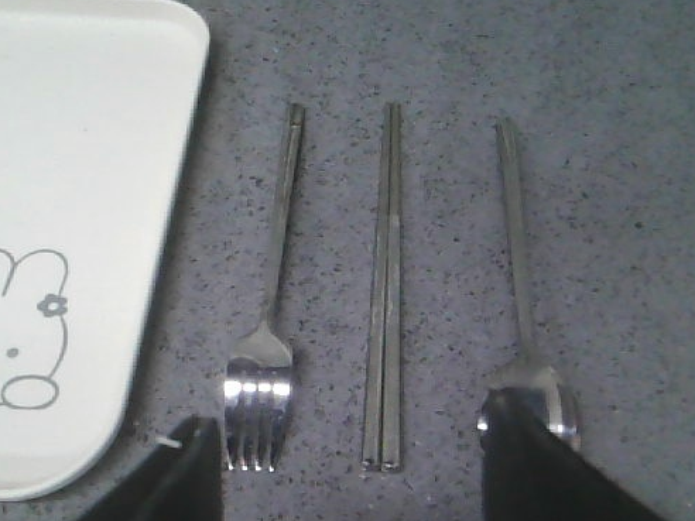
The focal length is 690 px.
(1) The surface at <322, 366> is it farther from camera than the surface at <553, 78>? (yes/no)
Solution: no
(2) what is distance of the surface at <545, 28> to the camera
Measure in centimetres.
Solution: 39.4 cm
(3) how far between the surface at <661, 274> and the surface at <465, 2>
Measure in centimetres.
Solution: 20.0 cm
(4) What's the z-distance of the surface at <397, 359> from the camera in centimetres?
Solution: 27.4 cm
